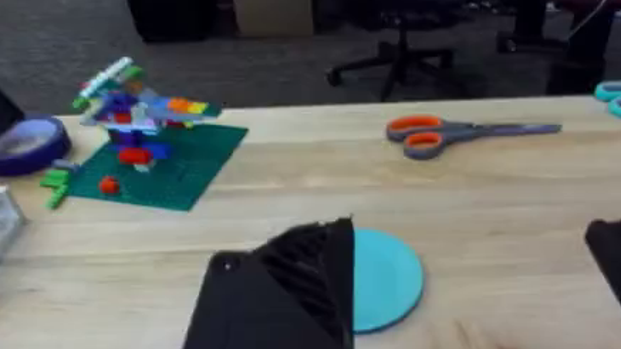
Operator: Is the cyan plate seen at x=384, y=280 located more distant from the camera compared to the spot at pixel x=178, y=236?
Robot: No.
